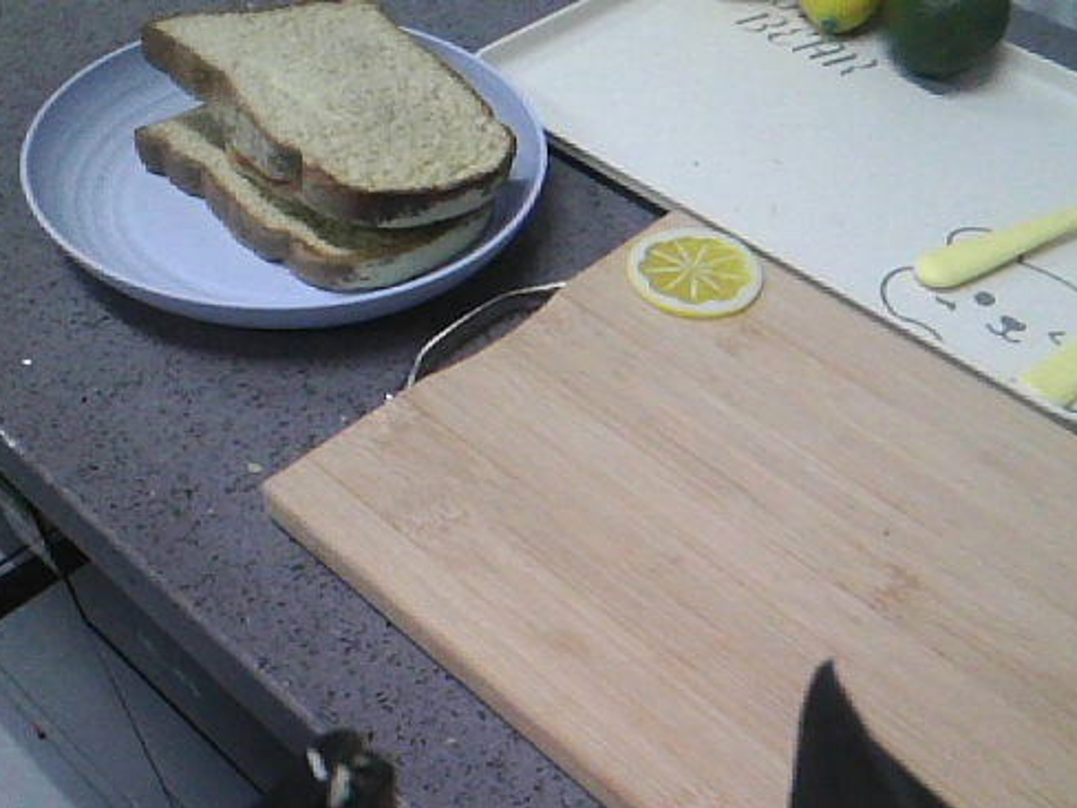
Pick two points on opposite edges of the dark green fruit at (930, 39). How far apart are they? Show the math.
Actual size ≈ 5.6 cm
Edges: (890, 39), (998, 39)
Size in the image = 998 − 890 = 108 px
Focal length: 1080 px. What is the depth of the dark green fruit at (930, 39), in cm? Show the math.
Depth = focal length × actual size ÷ size in the image = 1080 × 5.6 ÷ 108 = 56.0 cm
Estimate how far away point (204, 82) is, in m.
0.457
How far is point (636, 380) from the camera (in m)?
0.425
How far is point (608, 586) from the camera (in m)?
0.361
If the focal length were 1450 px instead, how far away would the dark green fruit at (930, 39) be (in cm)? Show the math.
Depth = focal length × actual size ÷ size in the image = 1450 × 5.6 ÷ 108 = 75.2 cm
